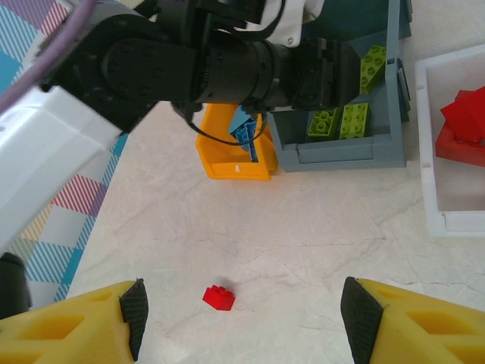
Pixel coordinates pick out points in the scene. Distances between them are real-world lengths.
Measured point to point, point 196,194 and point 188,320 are 21.2 centimeters apart.
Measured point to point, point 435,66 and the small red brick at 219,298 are 37.7 centimeters apart.
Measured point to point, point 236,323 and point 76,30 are 38.4 centimeters apart.
